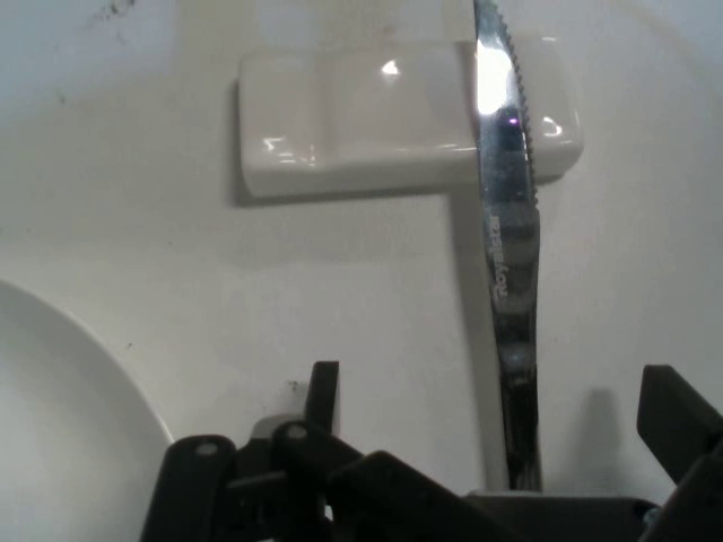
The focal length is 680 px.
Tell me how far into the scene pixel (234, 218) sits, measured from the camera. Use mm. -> Around 220 millimetres.
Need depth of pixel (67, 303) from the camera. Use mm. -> The depth is 213 millimetres.
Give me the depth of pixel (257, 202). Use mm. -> 222 millimetres.
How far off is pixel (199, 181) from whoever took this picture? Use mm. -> Approximately 222 millimetres.
